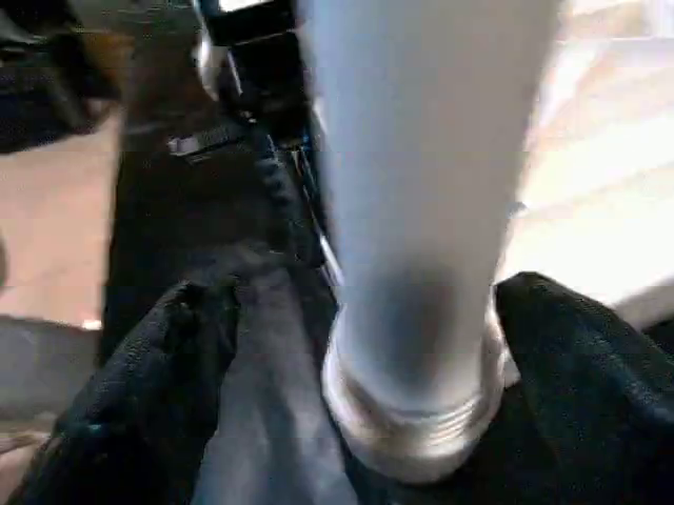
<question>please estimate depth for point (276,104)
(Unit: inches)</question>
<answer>7.8 in.</answer>
